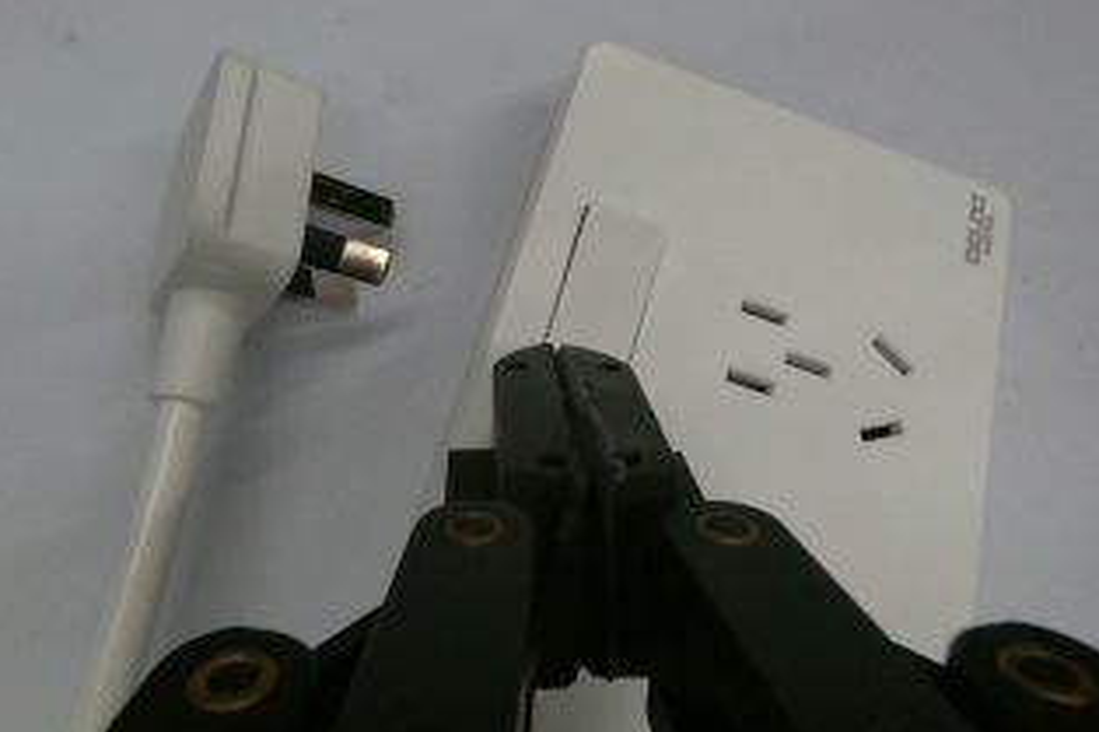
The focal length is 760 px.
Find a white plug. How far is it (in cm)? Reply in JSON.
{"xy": [243, 253], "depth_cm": 10.8}
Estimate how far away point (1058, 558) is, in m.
0.147
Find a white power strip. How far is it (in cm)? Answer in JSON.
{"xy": [747, 253], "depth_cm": 12.8}
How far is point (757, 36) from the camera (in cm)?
17.4
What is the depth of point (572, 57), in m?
0.165
